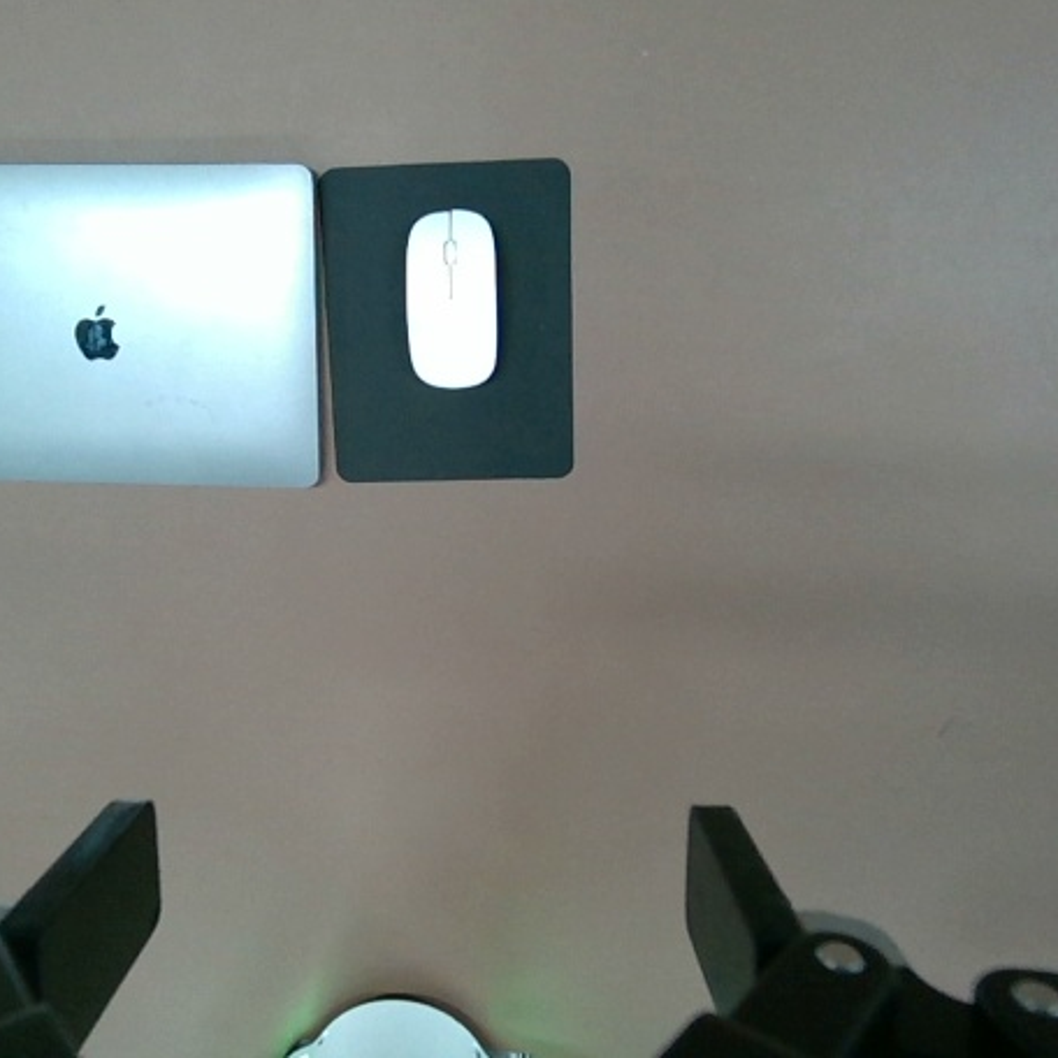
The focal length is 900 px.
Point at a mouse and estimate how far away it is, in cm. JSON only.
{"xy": [453, 247], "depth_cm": 58.6}
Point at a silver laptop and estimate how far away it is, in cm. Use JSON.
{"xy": [96, 321], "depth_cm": 60.8}
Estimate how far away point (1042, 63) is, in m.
0.55
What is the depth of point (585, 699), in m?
0.66
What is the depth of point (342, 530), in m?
0.64
